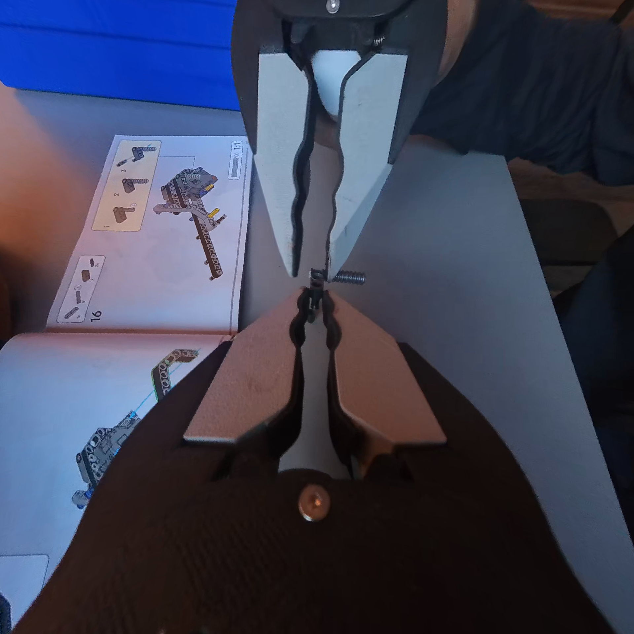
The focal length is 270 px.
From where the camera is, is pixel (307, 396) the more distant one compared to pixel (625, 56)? no
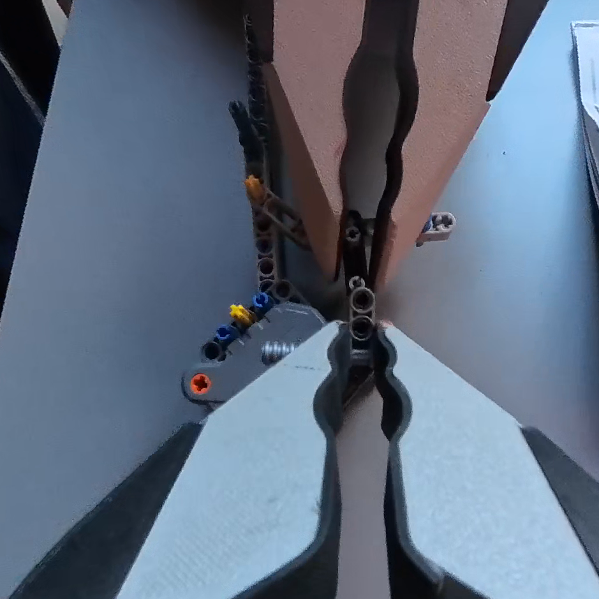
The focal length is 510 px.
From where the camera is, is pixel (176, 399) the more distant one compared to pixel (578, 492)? yes
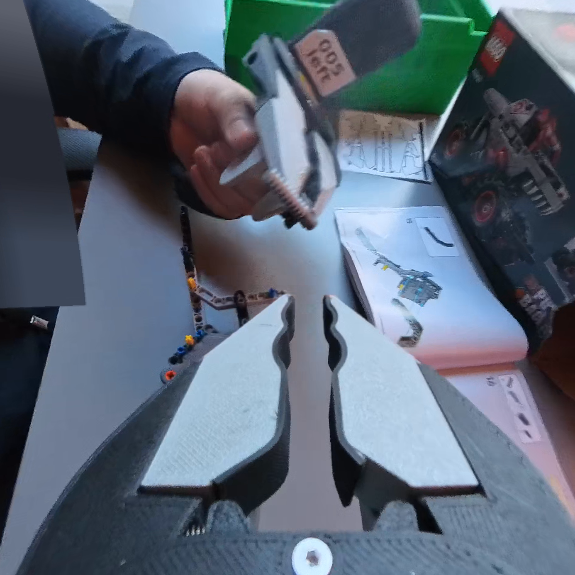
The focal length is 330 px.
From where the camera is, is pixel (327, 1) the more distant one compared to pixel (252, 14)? yes
